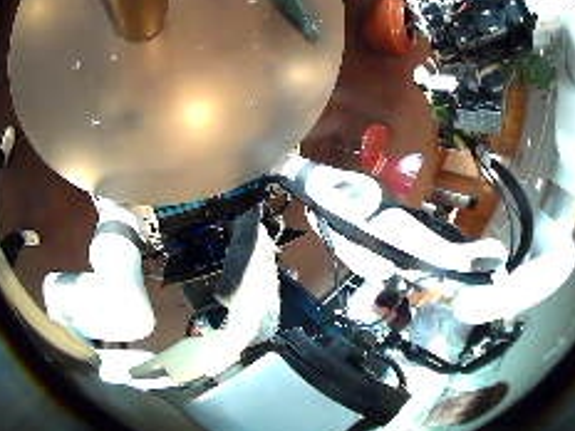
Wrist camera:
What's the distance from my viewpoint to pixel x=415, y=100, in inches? 99.8 inches
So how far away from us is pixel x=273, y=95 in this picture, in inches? 14.7 inches
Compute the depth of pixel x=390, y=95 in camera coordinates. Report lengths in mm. 1947 millimeters
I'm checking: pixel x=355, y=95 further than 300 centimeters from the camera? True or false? false
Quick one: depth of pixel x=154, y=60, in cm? 21.0 centimeters
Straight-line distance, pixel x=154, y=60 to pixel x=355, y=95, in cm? 188.6 centimeters
